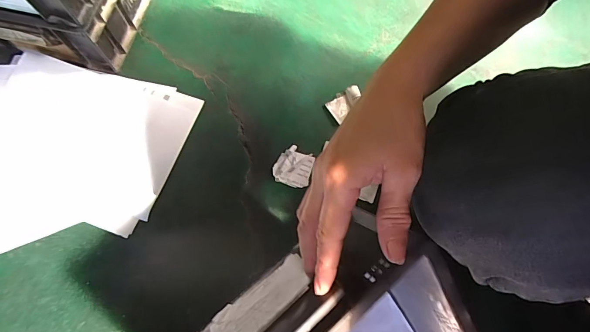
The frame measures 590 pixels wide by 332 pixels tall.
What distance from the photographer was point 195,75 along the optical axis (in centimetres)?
60.1

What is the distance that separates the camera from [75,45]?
53.9 cm

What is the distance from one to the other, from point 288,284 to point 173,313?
28.3 cm

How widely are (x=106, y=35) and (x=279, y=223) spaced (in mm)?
413

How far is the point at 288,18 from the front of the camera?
65.1cm

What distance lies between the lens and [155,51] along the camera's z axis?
0.618 meters

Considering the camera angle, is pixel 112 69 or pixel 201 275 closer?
pixel 201 275

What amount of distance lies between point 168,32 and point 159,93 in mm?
131

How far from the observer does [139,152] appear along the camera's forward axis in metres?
0.549

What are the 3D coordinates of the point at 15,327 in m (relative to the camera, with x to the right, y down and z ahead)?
(-0.393, 0.228, 0.479)

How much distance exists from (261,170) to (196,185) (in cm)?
10.6

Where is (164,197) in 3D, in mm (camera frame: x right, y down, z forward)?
(-204, 49, 530)

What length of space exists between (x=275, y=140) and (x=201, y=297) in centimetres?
26.8

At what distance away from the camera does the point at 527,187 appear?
0.156 metres

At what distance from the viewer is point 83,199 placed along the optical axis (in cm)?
53.2

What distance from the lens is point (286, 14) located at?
65.2 cm

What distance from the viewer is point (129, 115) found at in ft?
1.839

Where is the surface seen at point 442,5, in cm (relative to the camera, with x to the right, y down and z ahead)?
(10.9, -11.8, 25.1)

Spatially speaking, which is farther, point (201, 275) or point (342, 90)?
point (342, 90)

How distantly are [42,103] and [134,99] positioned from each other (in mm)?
154

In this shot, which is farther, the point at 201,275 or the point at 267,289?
the point at 201,275

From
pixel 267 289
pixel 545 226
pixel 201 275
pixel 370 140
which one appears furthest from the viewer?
pixel 201 275

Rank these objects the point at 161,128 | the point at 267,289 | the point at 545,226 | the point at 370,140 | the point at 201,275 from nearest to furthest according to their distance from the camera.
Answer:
1. the point at 545,226
2. the point at 370,140
3. the point at 267,289
4. the point at 201,275
5. the point at 161,128
